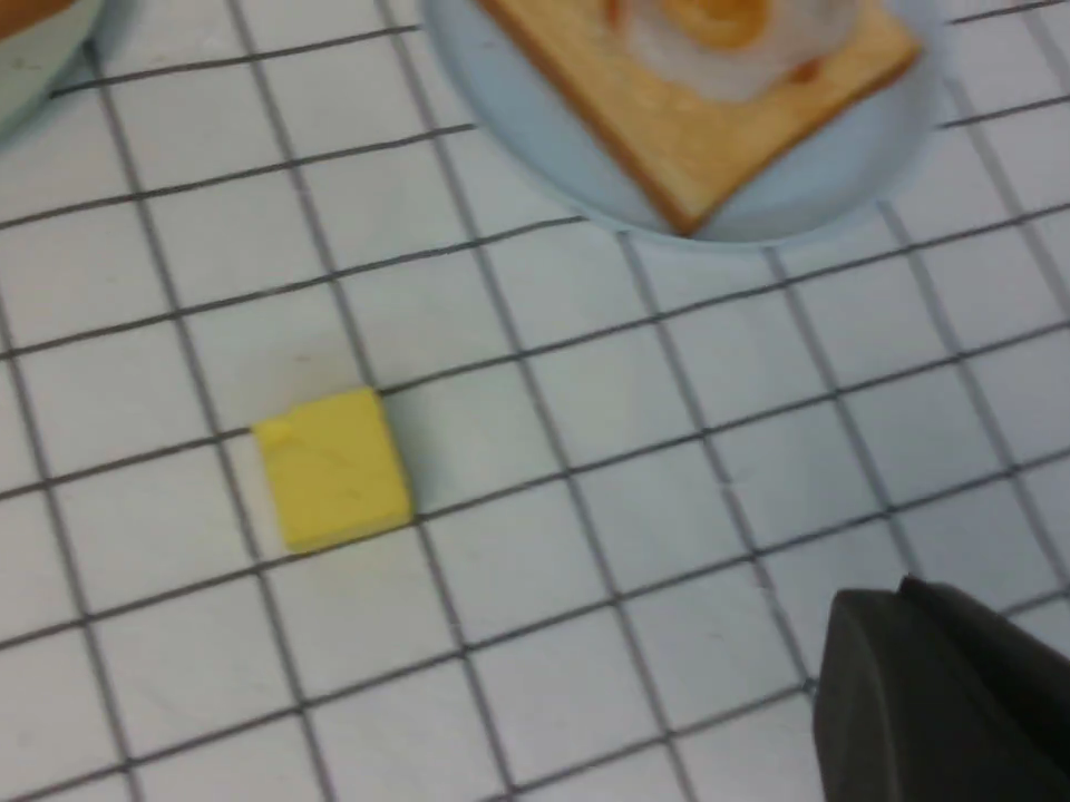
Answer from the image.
the yellow cube at (x=327, y=443) breadth	1.4 inches
